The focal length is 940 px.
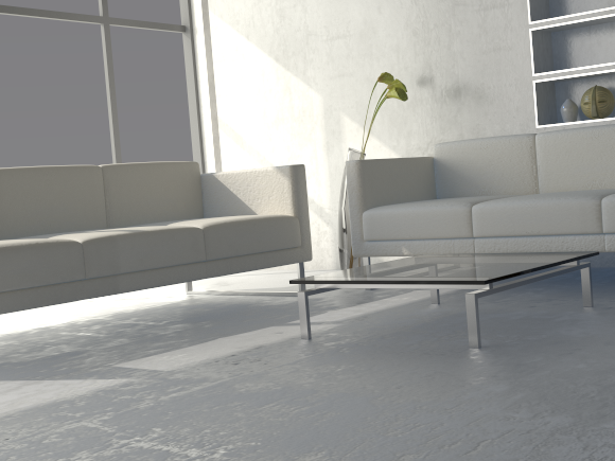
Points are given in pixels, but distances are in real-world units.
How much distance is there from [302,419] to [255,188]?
2.46 meters

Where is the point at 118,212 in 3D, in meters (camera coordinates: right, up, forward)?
(-0.83, 0.08, 4.22)

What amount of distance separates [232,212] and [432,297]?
1.26 m

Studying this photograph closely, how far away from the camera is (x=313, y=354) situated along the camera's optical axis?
274cm

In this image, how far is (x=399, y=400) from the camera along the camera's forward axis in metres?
2.07

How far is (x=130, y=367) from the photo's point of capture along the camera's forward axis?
9.19 feet

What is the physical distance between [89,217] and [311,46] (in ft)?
6.25

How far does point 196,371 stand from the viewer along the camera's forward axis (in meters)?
2.64

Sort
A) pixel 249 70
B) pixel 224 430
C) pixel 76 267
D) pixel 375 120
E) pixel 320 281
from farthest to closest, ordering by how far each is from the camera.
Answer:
1. pixel 249 70
2. pixel 375 120
3. pixel 76 267
4. pixel 320 281
5. pixel 224 430

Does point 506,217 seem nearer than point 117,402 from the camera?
No

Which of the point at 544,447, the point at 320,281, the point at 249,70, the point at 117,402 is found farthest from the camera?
the point at 249,70

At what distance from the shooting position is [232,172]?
4451 mm

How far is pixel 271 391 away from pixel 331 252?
3177 millimetres

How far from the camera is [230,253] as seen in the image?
153 inches

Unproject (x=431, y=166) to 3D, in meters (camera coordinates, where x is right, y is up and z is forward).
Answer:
(0.61, 0.32, 4.63)

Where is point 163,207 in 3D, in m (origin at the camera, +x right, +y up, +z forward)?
(-0.66, 0.11, 4.40)

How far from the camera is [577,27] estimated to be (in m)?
4.52

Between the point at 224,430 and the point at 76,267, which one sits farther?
the point at 76,267

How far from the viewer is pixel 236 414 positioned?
2.08 meters

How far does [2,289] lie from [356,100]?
2.62m

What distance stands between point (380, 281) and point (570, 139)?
1744mm

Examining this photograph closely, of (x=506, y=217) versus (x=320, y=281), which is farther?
(x=506, y=217)

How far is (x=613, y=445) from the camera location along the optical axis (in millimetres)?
1589
